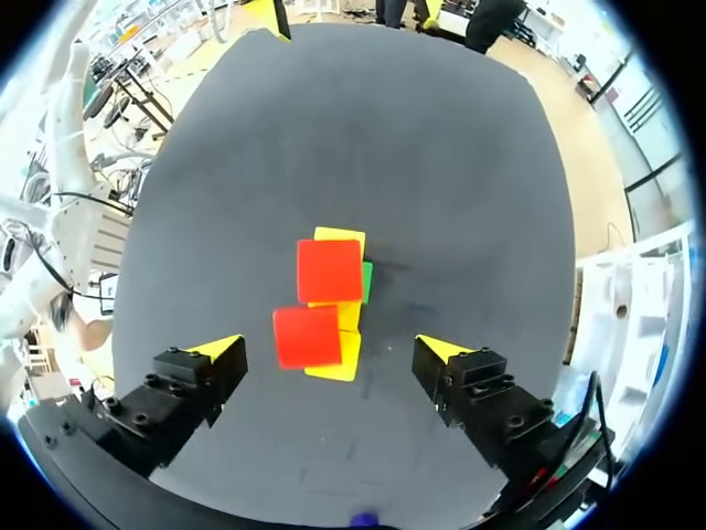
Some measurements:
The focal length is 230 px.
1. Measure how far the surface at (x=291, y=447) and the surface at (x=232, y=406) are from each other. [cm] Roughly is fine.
8 cm
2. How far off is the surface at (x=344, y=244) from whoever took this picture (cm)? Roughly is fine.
11 cm
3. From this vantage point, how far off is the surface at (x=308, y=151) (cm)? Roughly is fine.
25 cm
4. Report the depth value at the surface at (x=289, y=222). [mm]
237 mm
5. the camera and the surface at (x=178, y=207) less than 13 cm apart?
no
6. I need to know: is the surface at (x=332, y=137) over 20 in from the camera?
no
